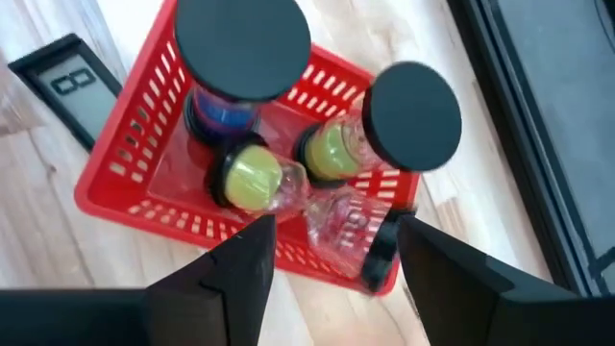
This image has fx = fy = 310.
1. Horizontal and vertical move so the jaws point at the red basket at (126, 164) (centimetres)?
9.5 left and 0.9 up
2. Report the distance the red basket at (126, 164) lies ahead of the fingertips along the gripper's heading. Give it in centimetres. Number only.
4.1
